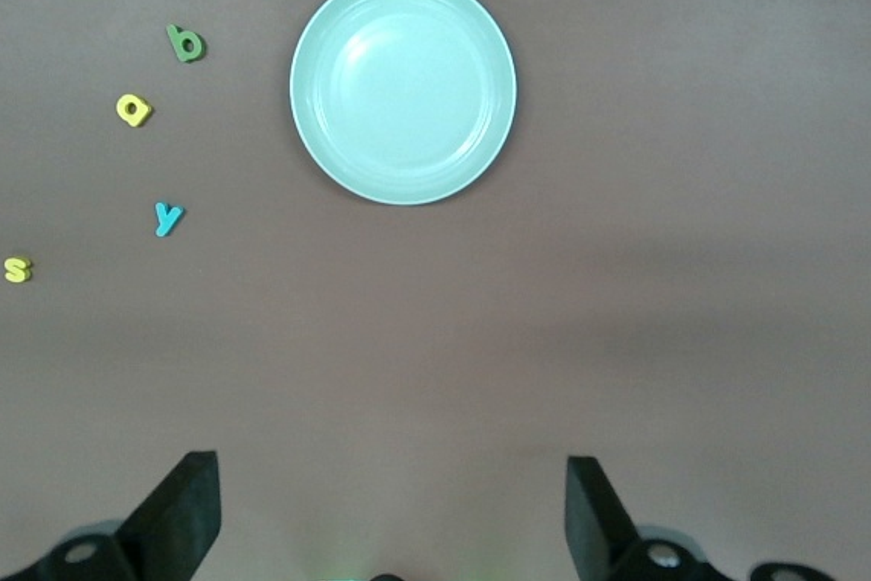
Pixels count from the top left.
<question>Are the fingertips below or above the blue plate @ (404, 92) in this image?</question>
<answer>Below.</answer>
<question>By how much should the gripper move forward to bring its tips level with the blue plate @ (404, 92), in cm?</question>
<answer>39.4 cm.</answer>
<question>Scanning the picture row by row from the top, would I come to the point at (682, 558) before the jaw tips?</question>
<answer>No.</answer>
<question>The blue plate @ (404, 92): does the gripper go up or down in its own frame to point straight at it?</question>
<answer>Up.</answer>
